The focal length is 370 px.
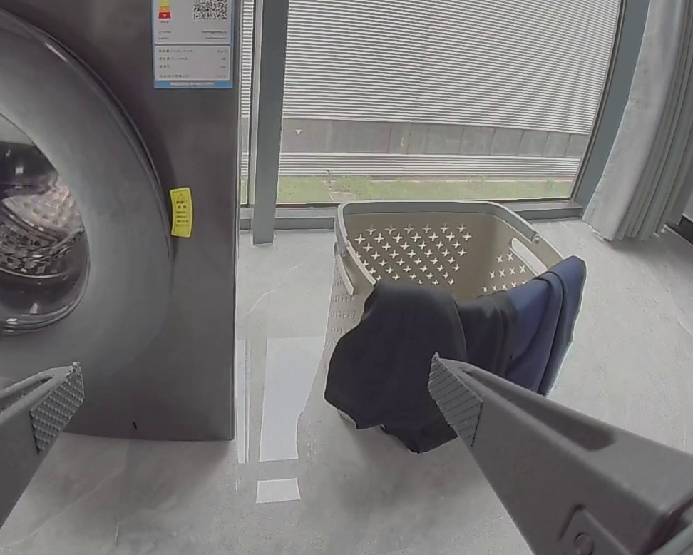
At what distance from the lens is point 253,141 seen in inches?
36.59

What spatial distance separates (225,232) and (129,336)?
15.4 centimetres

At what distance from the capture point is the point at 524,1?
1.028 metres

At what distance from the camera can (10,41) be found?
154 mm

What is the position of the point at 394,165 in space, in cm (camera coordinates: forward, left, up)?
(127.0, -17.6, 37.7)

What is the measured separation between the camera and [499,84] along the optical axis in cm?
119.8

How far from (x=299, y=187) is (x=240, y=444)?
2.721 ft

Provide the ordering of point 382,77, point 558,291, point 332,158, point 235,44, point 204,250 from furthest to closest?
point 332,158 > point 382,77 > point 558,291 > point 204,250 > point 235,44

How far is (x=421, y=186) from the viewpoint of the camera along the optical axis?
1.364 metres

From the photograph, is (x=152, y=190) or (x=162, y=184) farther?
(x=162, y=184)

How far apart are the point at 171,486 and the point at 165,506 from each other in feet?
0.117

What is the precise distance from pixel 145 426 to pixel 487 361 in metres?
0.533

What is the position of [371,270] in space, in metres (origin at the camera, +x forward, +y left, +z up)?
(0.781, -0.050, 0.013)

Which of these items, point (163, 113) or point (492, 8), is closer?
point (163, 113)

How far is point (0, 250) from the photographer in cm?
36.0

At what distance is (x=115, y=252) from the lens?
0.297m

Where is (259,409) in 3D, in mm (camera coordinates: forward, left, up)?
(703, 155, -256)

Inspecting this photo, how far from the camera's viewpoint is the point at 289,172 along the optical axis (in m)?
1.164

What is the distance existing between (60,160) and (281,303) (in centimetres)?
72.6

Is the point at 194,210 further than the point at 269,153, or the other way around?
the point at 269,153

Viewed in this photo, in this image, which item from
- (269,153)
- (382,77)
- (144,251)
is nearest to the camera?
(144,251)

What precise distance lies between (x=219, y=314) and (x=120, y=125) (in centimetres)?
25.4

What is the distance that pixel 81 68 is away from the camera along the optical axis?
187mm
